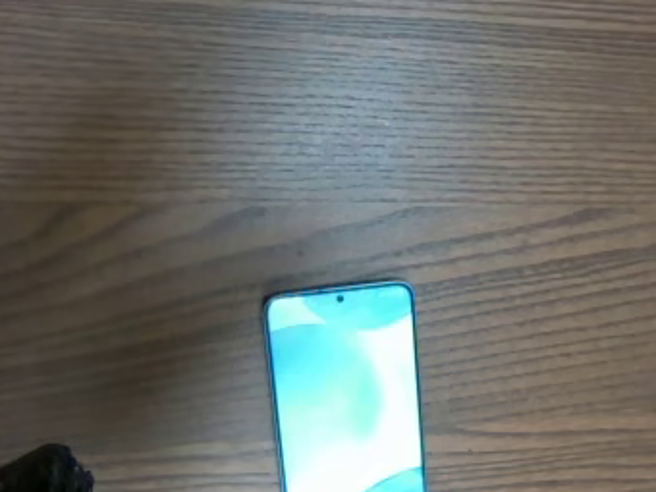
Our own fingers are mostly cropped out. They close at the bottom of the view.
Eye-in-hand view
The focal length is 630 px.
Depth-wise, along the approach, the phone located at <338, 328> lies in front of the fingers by 19.2 cm.
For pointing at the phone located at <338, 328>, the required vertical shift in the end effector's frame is down.
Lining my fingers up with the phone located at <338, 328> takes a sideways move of 2.5 cm to the left.
